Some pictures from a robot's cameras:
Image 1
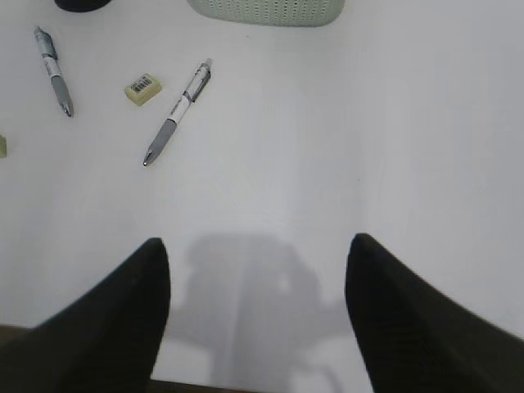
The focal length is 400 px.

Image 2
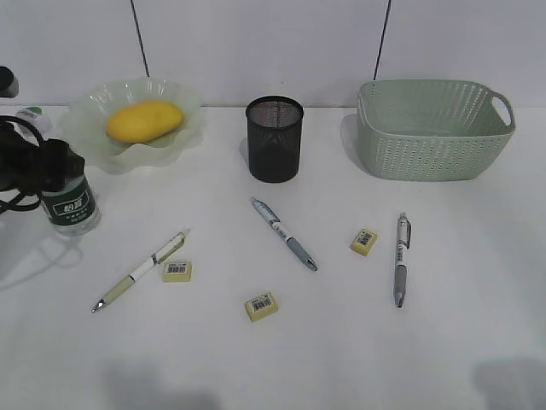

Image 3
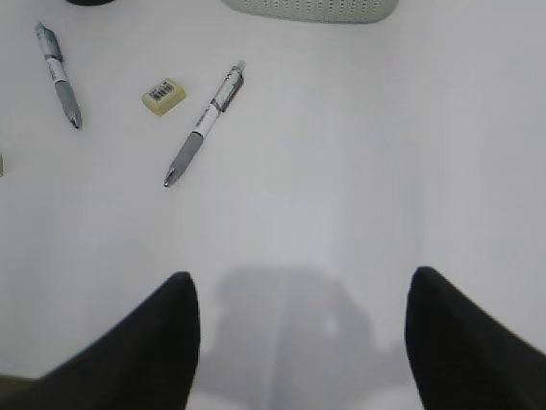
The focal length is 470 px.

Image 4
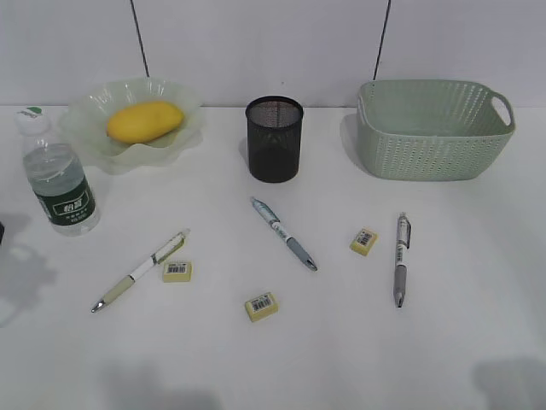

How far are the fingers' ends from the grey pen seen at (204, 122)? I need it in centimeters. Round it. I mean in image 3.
31 centimeters
